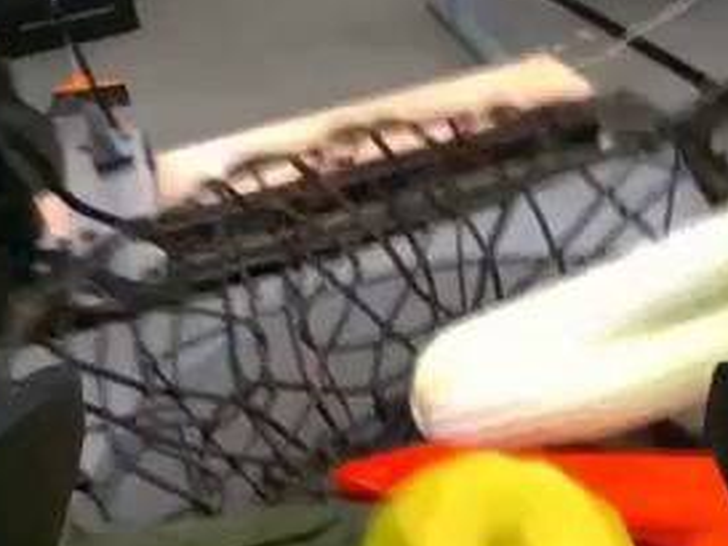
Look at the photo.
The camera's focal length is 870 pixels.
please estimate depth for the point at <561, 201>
45.3 cm
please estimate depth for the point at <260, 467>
33.7 cm
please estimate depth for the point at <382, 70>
252.5 cm
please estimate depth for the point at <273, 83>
255.1 cm
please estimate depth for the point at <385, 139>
51.6 cm
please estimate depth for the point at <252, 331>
40.1 cm
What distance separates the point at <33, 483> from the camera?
9.0 cm
